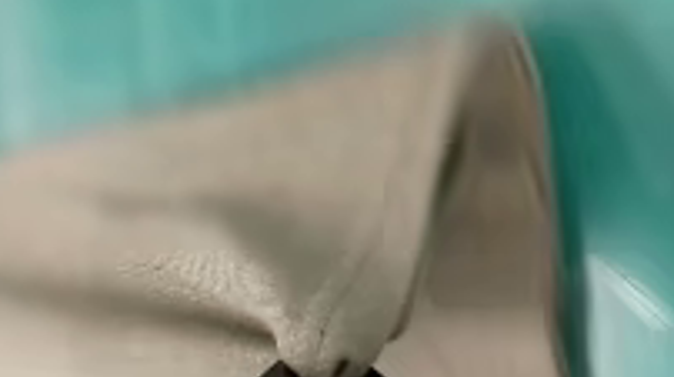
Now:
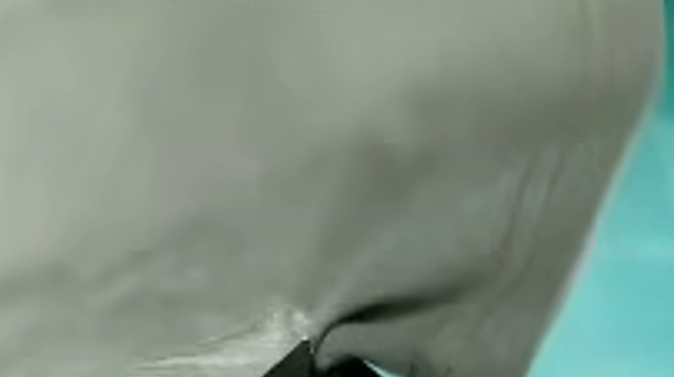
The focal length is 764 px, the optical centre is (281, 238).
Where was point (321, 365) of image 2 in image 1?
on the gripper
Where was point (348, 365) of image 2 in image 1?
on the gripper
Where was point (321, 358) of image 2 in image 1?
on the gripper
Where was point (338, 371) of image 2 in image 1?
on the gripper
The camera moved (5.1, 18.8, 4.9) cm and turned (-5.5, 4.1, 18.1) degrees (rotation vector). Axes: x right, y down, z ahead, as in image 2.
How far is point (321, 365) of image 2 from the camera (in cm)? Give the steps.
Match in image 1: it moves with the camera, so can't triangulate
Depth ≈ 14.8 cm
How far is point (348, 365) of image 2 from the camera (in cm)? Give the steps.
Match in image 1: it moves with the camera, so can't triangulate
Depth ≈ 14.6 cm
